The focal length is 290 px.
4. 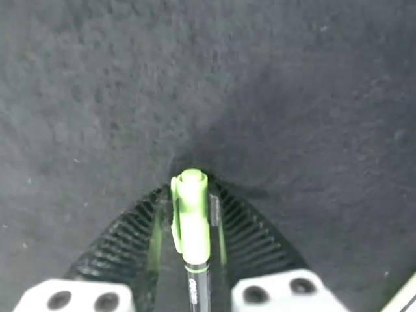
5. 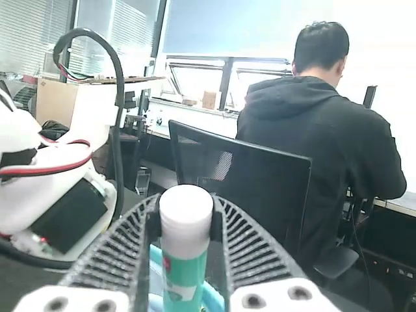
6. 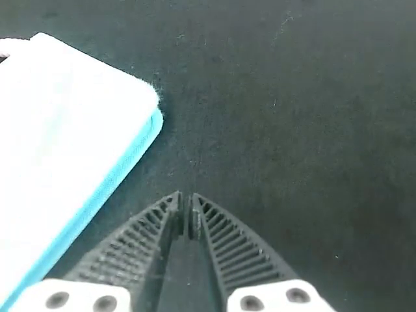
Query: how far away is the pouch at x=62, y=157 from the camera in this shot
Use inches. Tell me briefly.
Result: 7.8 inches.
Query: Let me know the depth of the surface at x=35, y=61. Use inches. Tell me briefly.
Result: Estimated at 9.1 inches.
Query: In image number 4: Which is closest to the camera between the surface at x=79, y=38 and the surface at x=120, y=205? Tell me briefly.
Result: Looks like the surface at x=79, y=38.
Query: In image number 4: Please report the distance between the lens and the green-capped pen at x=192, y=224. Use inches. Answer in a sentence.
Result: I'd say 4.8 inches.
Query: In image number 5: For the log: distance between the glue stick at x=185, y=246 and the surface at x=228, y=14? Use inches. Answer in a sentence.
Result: It comes to 102.8 inches.
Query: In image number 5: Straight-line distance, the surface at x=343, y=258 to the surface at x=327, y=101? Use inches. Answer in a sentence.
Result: My estimate is 16.5 inches.
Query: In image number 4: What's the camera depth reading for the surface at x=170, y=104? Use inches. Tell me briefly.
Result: 3.9 inches.
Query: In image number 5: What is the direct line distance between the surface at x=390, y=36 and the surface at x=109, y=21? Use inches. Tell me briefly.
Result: Estimated: 86.7 inches.
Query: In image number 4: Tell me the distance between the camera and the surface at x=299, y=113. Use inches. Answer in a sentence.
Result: The camera is 3.8 inches from the surface at x=299, y=113.
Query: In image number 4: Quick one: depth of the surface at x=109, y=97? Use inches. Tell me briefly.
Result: 4.0 inches, roughly.
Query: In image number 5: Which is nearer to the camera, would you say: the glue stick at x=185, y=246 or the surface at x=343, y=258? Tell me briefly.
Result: Going with the glue stick at x=185, y=246.
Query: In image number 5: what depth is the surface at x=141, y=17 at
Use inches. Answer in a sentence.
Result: I'd say 110.9 inches.
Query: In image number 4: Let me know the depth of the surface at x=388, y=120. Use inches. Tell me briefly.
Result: Roughly 3.7 inches.
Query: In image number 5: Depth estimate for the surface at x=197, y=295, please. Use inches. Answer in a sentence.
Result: That's 5.8 inches.
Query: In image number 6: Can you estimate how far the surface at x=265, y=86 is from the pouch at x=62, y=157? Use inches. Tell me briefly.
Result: Somewhere around 6.1 inches.
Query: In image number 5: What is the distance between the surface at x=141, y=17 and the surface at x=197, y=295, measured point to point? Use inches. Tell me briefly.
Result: Straight line: 120.4 inches.
